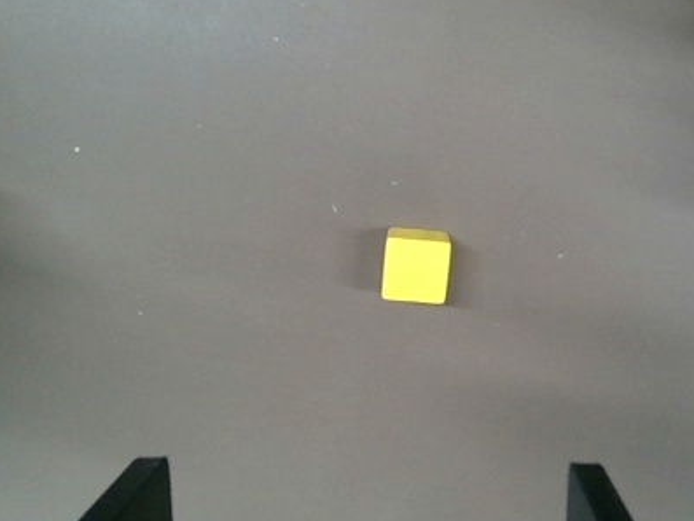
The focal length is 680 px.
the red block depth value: Not visible.
